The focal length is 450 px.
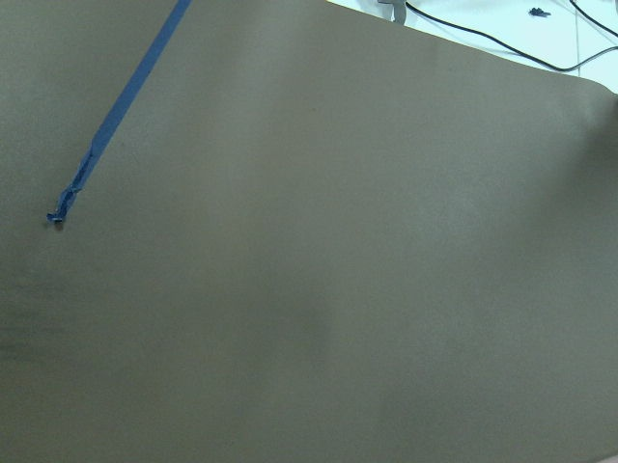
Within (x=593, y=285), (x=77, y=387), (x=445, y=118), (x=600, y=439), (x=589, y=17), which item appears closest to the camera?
(x=77, y=387)

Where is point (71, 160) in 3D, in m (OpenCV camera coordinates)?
(-0.144, -0.045, 0.272)

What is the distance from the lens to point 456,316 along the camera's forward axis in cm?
27.1

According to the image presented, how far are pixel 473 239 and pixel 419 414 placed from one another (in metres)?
0.119

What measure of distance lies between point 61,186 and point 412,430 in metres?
0.242

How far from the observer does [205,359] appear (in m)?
0.236

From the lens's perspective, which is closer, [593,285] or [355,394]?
[355,394]

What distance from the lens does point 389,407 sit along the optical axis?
0.241 meters

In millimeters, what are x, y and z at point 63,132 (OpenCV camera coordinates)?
(-153, -63, 279)

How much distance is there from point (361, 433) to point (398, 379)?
0.116 ft

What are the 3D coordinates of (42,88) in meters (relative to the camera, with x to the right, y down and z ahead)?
(-0.173, -0.095, 0.291)

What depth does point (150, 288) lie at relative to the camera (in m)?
0.247

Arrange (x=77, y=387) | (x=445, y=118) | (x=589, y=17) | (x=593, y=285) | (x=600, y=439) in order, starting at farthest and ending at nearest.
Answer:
1. (x=589, y=17)
2. (x=445, y=118)
3. (x=593, y=285)
4. (x=600, y=439)
5. (x=77, y=387)

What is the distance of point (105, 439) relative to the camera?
0.212m

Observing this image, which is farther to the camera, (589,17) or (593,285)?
(589,17)

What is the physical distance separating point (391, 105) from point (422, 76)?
0.142 feet

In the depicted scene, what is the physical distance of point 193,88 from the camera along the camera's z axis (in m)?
0.310

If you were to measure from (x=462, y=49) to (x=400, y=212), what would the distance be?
0.174 metres

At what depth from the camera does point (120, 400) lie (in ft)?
0.725

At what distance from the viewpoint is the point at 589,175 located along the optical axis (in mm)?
337

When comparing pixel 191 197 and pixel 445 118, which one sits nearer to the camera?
pixel 191 197

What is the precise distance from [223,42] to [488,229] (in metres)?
0.232

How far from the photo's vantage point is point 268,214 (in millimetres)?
279
